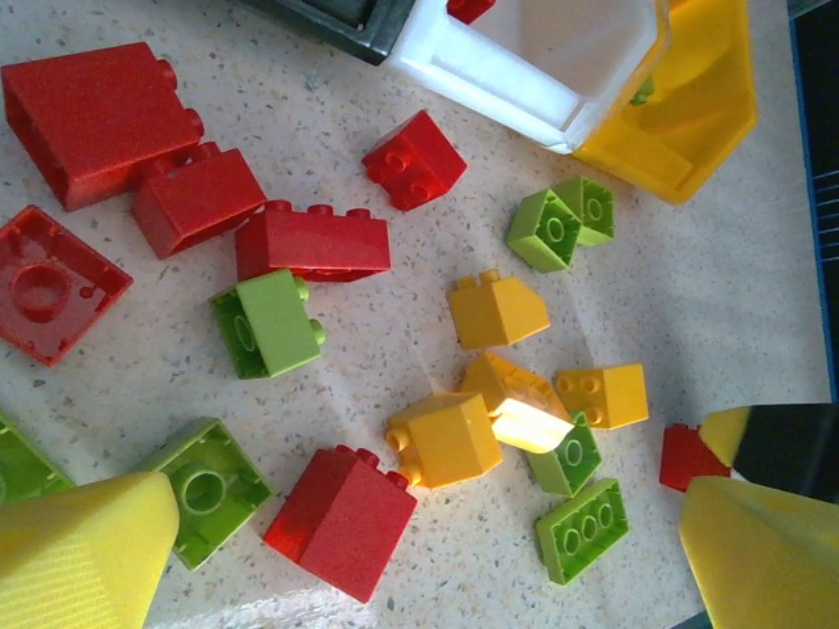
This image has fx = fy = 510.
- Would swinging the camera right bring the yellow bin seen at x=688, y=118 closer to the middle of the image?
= yes
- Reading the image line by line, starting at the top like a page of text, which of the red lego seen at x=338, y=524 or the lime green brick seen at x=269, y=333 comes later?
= the red lego
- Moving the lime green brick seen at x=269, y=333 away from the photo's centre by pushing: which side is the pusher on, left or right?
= right
